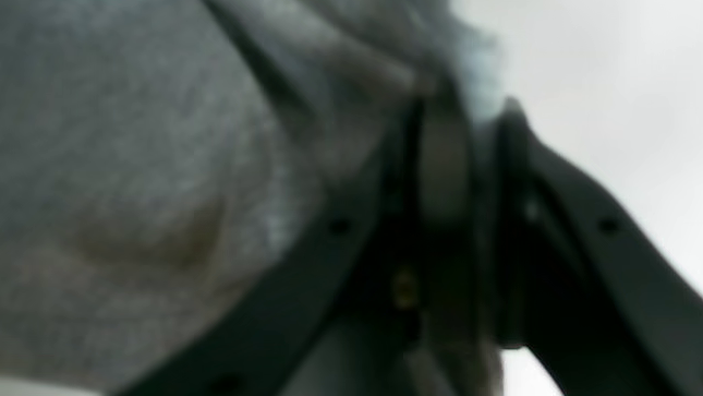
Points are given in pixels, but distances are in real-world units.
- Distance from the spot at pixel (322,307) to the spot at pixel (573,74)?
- Around 17.2 cm, point to point.
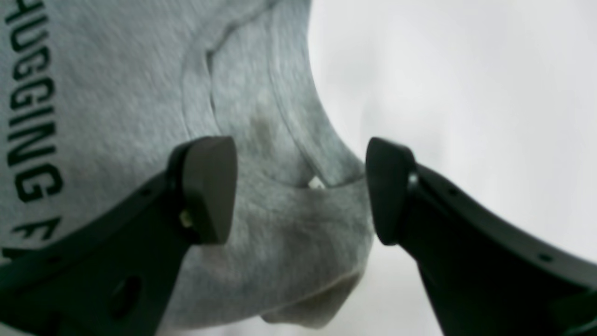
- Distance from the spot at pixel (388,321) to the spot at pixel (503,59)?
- Around 22.1 cm, point to point.
